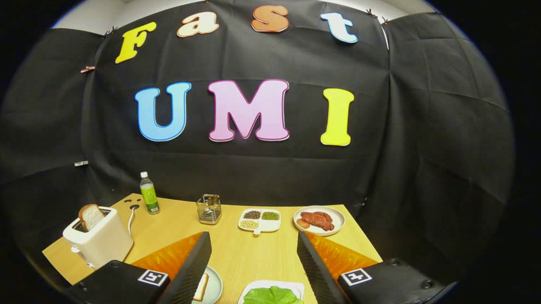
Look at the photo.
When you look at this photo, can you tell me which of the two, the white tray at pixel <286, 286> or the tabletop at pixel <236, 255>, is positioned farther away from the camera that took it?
The tabletop.

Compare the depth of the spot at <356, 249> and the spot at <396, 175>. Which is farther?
The spot at <396, 175>.

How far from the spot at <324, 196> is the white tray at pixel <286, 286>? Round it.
About 60 cm.

